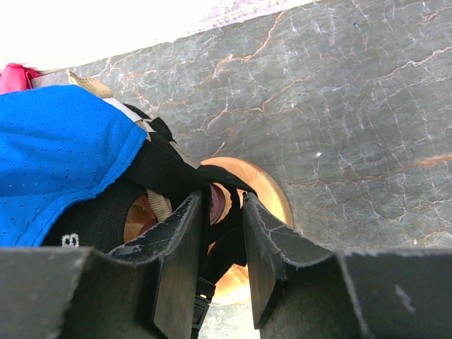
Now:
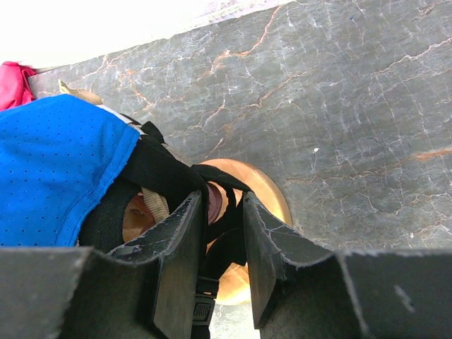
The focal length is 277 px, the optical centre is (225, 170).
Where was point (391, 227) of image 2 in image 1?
[394, 233]
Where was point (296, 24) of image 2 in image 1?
[300, 29]
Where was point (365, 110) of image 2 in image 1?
[368, 115]
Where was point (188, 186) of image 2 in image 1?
[192, 187]
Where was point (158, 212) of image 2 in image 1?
[162, 214]
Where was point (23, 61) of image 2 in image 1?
[27, 63]
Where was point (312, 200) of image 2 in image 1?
[314, 205]
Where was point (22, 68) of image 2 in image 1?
[26, 70]
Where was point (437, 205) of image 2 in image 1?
[441, 212]
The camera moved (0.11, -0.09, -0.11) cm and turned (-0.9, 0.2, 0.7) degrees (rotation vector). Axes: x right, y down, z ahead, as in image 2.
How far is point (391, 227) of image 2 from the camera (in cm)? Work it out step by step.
Match in image 1: (394, 233)
Lens distortion: small
Corrected for the turn = (394, 233) rotated by (0.9, -0.2, -0.7) degrees = (393, 226)
Disparity in x = 393 − 391 = 2 px, too small to triangulate
Estimated depth ≈ 23.0 cm
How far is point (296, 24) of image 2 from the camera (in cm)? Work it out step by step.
Match in image 1: (300, 29)
Lens distortion: small
Corrected for the turn = (300, 29) rotated by (0.9, -0.2, -0.7) degrees = (298, 23)
Disparity in x = 298 − 296 = 2 px, too small to triangulate
Estimated depth ≈ 28.7 cm
